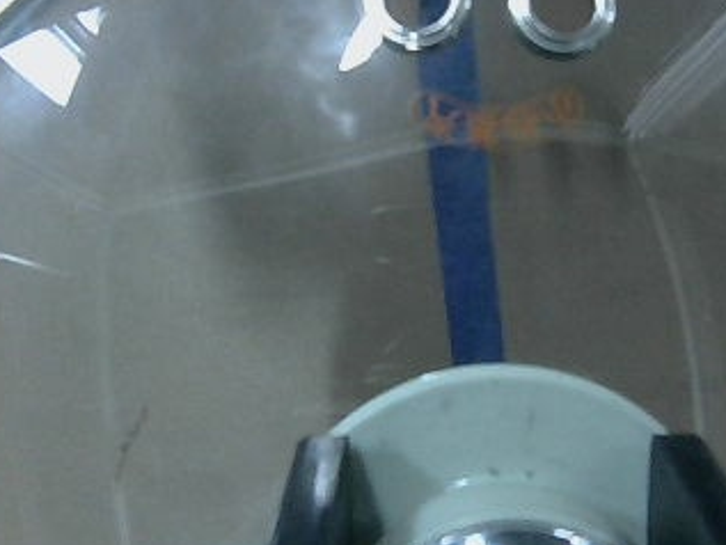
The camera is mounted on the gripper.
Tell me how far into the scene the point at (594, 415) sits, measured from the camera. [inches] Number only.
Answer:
5.9
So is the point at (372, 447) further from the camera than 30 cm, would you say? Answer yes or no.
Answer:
No
